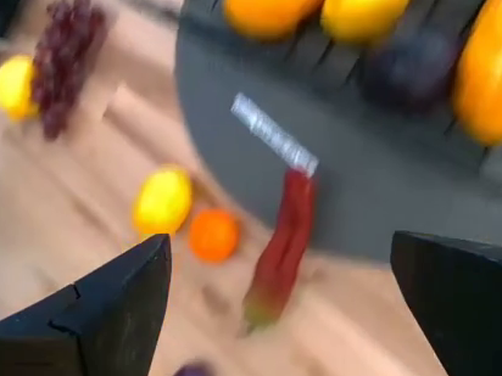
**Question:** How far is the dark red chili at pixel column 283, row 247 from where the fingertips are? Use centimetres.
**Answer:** 19.5 centimetres

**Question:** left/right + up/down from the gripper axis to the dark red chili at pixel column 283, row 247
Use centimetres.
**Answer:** right by 1.7 centimetres and down by 9.8 centimetres

